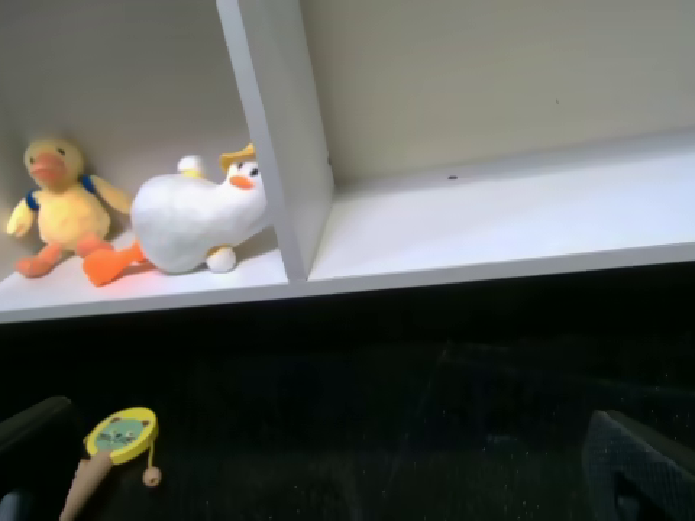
* **lens-to-rattle drum located at column 116, row 445 distance:** 30.7 centimeters
* **lens-to-surface at column 65, row 71 distance:** 41.6 centimeters
* **the surface at column 694, row 188 range from camera:** 35.1 centimeters
